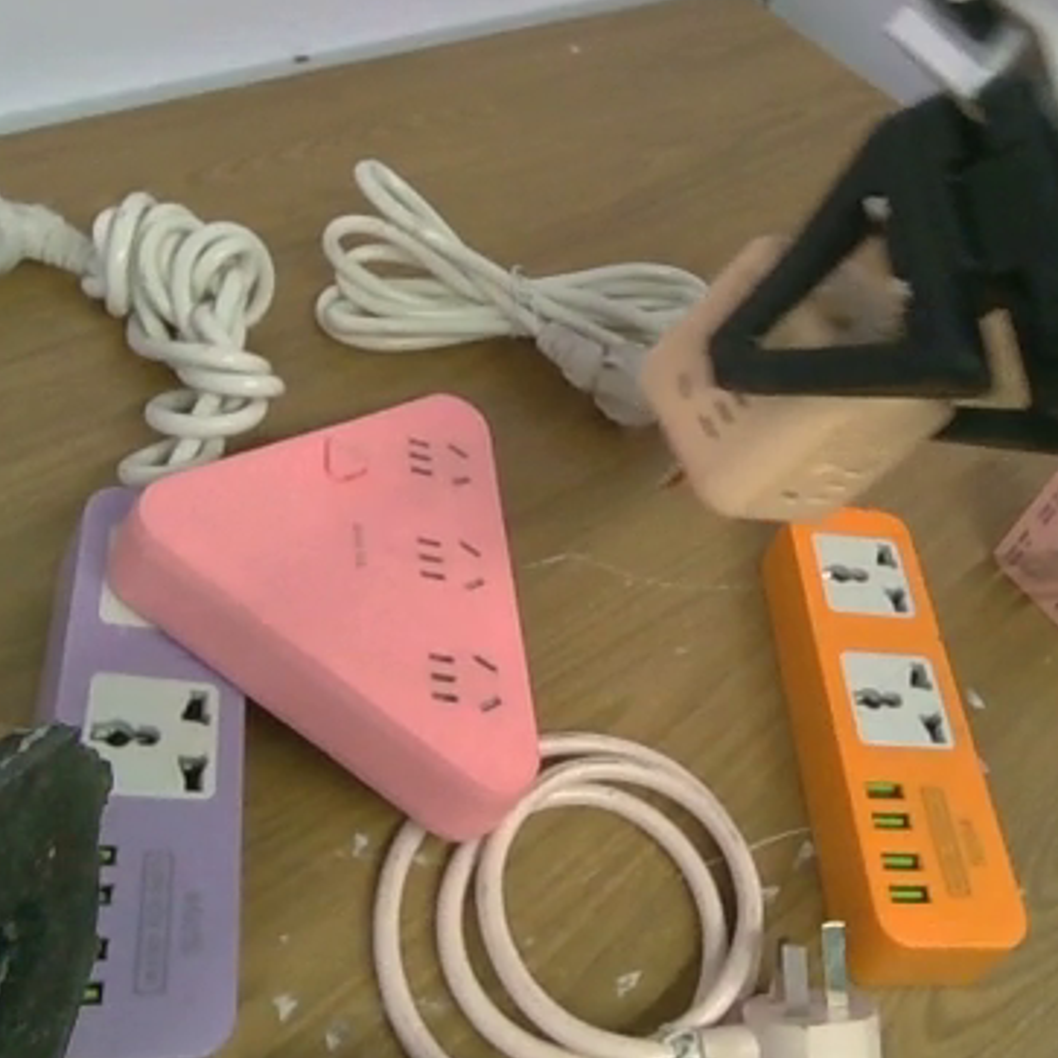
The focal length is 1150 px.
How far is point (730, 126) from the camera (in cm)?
66.9
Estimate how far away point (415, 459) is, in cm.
38.0
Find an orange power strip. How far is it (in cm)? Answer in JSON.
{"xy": [922, 890], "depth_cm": 33.1}
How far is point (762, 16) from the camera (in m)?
0.784
